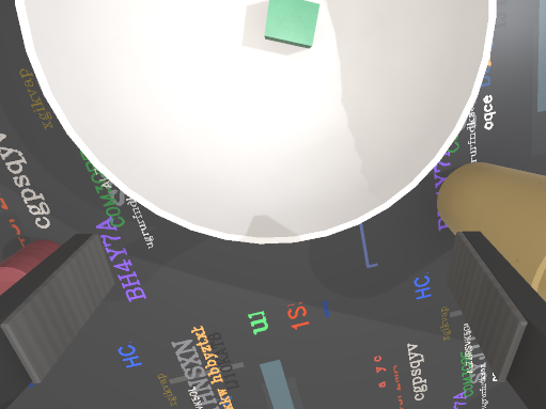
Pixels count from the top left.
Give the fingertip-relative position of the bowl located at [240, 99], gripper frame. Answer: Left 3.0 cm / up 2.2 cm / forward 11.3 cm
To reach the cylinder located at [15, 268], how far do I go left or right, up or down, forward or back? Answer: Left 14.8 cm / down 5.7 cm / forward 6.2 cm
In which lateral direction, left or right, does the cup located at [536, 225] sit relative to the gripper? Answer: Right
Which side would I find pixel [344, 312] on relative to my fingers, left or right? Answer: Right
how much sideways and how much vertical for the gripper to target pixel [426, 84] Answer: Right 6.5 cm / up 3.4 cm
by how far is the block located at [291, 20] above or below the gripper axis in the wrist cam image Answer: Up 6.2 cm
